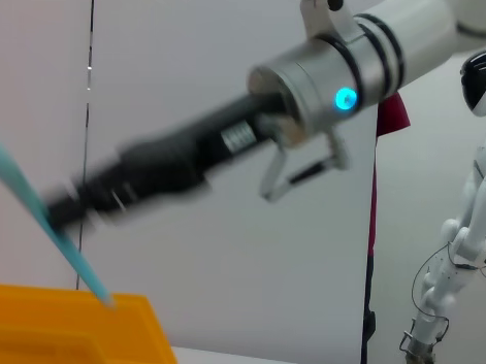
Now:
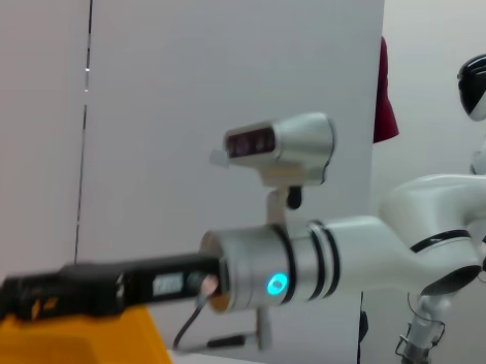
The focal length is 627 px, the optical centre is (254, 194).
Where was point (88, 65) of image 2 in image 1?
[90, 63]
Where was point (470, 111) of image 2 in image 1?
[473, 107]
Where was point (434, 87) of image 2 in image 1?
[437, 82]
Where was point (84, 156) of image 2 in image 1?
[86, 153]
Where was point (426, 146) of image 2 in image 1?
[429, 142]
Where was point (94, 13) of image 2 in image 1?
[96, 11]
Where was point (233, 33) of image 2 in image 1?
[235, 29]
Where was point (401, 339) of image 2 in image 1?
[406, 335]
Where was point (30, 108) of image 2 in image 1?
[32, 106]
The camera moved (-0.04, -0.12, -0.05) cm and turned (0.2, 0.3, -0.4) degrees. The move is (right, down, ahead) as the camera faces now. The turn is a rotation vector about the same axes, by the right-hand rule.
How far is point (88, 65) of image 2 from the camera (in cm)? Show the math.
In image 1: (90, 63)
Lens distortion: small
With the camera's turn undone = (90, 63) rotated by (-0.2, -0.3, 0.4) degrees = (88, 64)
Shift in y = 64 - 65 = -1 px, too small to triangulate
Depth ~ 88.3 cm
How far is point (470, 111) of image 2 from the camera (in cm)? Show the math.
In image 1: (473, 107)
Lens distortion: small
With the camera's turn undone = (473, 107) rotated by (-0.2, -0.3, 0.4) degrees = (470, 111)
Shift in x = 470 - 470 = 0 px, too small to triangulate
Depth ~ 208.9 cm
